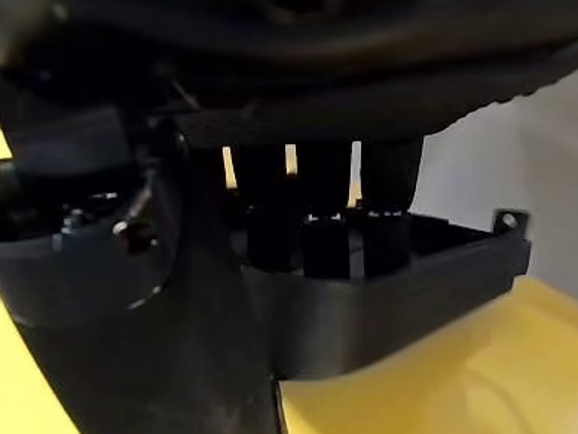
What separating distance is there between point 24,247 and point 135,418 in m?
0.027

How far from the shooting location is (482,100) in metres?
0.064

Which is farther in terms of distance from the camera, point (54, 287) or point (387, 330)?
point (387, 330)

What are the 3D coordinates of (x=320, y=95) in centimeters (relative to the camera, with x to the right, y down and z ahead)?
(0.4, -1.6, 6.2)

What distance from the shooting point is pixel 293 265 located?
0.113m

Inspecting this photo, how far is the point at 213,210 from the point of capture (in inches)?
2.47

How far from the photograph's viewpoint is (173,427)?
0.198 feet

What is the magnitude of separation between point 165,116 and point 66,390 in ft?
0.127

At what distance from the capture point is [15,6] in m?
0.050

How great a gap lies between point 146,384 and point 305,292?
34 mm

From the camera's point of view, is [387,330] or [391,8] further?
[387,330]

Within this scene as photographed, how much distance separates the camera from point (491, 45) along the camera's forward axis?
0.057m

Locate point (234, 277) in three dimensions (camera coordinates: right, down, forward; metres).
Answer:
(-0.008, 0.009, 0.063)

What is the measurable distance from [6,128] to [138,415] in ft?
0.134

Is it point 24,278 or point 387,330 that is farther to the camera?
point 387,330

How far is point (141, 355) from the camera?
54 mm

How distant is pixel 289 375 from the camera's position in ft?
0.273

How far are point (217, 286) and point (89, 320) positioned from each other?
0.016 m

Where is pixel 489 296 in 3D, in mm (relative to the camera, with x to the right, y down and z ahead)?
(58, 23, 130)

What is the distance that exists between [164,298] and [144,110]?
0.024 meters

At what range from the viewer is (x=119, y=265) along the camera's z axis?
0.050 meters
